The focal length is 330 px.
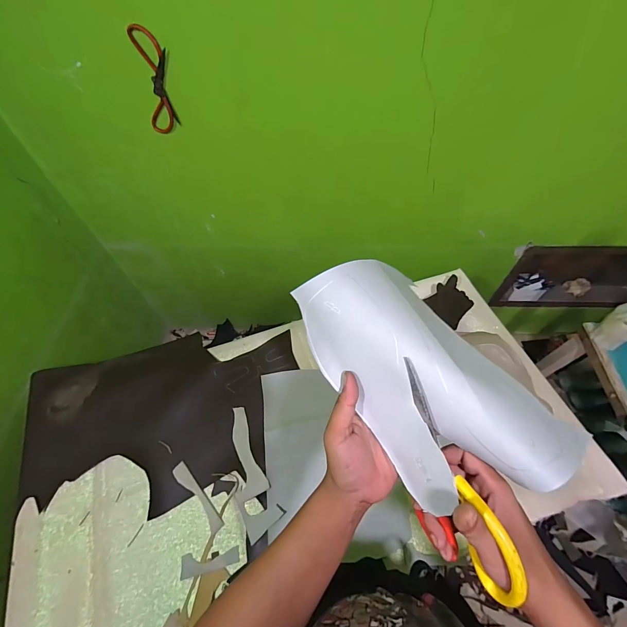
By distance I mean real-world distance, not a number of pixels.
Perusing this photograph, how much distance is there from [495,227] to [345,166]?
0.560 metres

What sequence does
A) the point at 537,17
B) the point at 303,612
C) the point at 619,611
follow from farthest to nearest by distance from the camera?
the point at 619,611 > the point at 537,17 > the point at 303,612

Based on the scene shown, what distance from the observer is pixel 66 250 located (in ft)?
3.375

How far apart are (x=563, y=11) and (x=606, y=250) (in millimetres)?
898

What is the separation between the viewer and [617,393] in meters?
0.863

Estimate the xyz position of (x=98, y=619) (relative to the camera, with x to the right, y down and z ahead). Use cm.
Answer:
(-38.5, 54.8, 58.8)

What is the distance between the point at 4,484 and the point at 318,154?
1221 millimetres

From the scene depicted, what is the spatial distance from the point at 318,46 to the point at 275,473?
0.975 metres

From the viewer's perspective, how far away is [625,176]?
894 millimetres

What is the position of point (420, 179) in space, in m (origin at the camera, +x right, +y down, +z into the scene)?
(0.308, -0.385, 0.944)

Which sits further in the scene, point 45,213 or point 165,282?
point 165,282

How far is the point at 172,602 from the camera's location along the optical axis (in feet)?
1.965

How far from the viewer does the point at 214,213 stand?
42.09 inches

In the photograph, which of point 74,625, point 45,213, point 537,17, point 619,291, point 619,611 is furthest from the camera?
point 619,291

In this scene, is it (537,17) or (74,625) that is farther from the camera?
(537,17)

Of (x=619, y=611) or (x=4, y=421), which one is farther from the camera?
(x=619, y=611)

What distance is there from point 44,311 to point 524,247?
5.149ft

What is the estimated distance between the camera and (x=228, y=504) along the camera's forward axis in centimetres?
67.6

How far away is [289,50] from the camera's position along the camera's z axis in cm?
78.3

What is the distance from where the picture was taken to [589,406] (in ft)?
3.685

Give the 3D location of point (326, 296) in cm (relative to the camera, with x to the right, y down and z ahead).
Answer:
(1.4, -1.7, 34.2)

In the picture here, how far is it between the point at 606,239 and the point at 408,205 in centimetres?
69.4

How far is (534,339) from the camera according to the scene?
1.591m
